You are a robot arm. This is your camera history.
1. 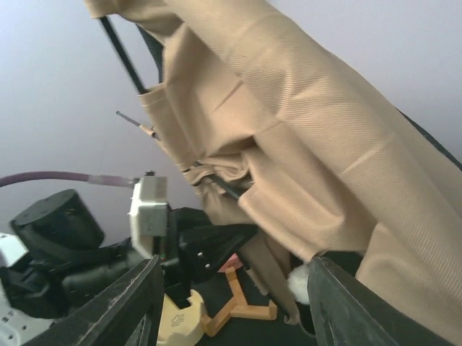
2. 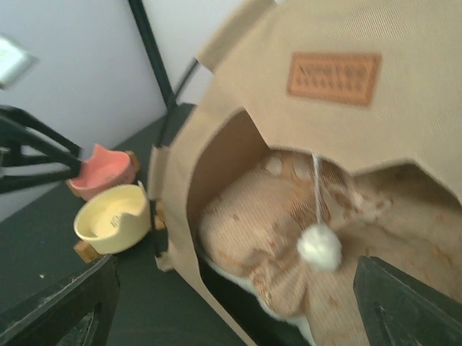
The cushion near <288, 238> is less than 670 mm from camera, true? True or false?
true
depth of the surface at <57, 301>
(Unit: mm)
65 mm
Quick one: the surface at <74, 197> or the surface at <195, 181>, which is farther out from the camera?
the surface at <74, 197>
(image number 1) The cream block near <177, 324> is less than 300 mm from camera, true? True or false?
false
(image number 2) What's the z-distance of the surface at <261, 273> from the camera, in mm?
316 mm
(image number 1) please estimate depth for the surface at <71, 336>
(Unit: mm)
51 mm
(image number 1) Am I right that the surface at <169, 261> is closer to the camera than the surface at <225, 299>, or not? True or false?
true
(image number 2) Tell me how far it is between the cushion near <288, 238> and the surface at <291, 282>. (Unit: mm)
48 mm
